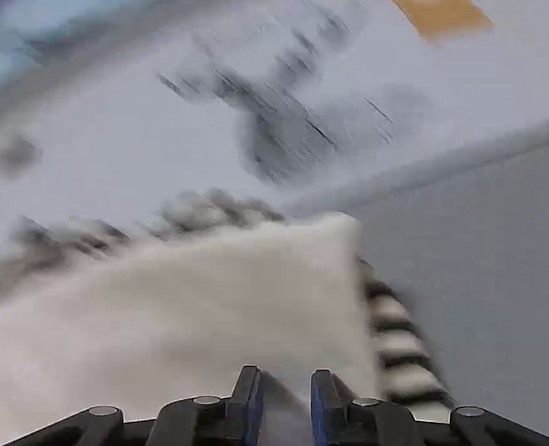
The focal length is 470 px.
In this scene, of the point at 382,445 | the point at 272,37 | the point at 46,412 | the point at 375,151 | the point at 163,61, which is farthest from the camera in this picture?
the point at 163,61

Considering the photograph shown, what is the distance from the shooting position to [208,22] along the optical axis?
49.1 cm

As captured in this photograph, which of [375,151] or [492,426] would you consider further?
[375,151]

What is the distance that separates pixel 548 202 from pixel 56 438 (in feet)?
0.780

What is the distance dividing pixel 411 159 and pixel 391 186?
0.023 metres

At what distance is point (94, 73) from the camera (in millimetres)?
533

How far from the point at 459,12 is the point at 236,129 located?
207mm

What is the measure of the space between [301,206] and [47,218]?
0.239 metres

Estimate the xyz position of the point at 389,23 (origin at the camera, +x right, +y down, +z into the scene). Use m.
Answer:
(0.093, -0.168, 0.364)

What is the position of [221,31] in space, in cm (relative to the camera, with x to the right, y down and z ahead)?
(-5.5, -19.9, 46.2)

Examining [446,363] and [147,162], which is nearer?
[446,363]

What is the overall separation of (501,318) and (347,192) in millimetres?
115

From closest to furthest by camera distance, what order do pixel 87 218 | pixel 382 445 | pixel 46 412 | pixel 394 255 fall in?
pixel 382 445
pixel 46 412
pixel 394 255
pixel 87 218

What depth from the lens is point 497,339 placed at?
18.8cm

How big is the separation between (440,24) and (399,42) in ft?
0.133

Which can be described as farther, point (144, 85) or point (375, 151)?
point (144, 85)

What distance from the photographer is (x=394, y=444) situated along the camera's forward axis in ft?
0.240

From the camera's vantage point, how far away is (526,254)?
20.6 cm

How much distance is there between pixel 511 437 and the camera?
0.235 ft

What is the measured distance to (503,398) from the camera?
172mm

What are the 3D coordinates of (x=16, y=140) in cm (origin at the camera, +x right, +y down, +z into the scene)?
(-31.7, -10.7, 51.8)

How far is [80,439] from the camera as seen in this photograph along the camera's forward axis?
0.241ft

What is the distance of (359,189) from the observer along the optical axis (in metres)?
0.269
